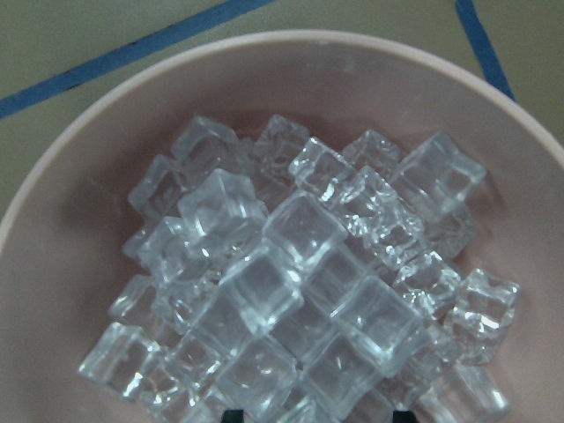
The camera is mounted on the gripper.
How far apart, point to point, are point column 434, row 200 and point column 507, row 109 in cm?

4.7

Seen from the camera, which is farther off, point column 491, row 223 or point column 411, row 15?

point column 411, row 15

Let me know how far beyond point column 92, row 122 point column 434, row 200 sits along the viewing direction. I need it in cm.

3.2

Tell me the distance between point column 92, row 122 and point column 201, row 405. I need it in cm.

12.1

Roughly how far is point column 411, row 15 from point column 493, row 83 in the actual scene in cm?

5.6

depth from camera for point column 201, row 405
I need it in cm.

17.1

